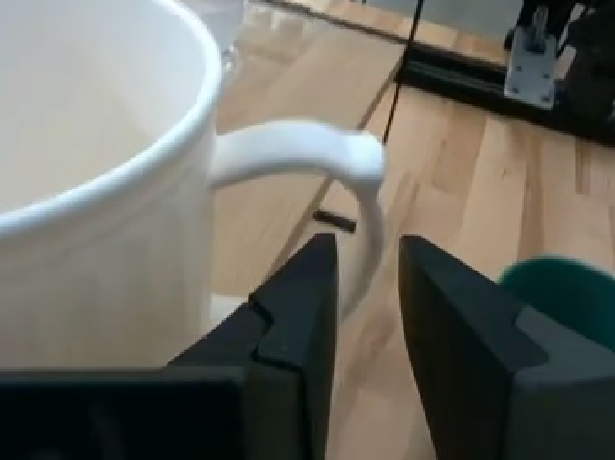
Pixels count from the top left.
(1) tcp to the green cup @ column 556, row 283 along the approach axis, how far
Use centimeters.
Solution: 13.8 centimeters
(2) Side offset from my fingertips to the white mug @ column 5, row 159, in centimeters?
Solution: 9.0 centimeters to the left
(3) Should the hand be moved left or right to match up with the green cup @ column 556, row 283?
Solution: right
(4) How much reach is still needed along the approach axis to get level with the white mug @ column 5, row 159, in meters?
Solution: 0.033 meters
